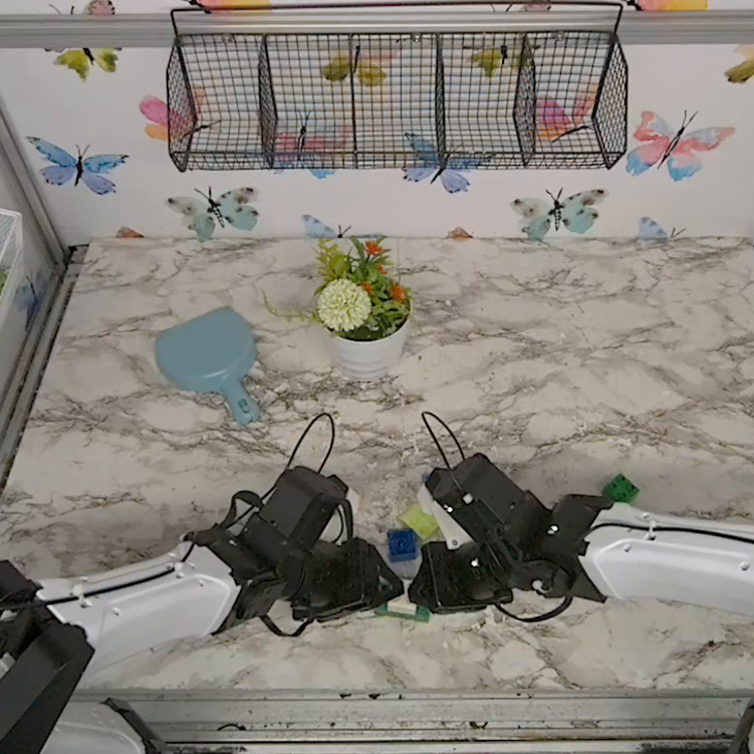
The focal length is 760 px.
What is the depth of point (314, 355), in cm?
110.8
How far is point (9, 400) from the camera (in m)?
1.120
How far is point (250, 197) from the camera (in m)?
1.201
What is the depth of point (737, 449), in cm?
101.0
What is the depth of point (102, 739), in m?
0.585
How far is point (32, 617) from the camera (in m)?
0.476
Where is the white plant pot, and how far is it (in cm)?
(363, 359), 103.4 cm
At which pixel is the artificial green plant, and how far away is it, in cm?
(356, 296), 93.3 cm
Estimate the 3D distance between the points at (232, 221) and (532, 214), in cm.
49.0
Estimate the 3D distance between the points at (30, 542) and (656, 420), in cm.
82.8
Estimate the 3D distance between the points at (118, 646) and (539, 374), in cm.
71.9
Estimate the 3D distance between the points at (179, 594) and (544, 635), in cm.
47.0
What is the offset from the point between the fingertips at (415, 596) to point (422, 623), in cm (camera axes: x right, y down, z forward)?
0.9, 3.8, 1.9
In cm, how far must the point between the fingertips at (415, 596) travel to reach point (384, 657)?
7.4
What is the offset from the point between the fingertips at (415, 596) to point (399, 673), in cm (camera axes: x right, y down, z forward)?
-1.8, 8.0, -1.2
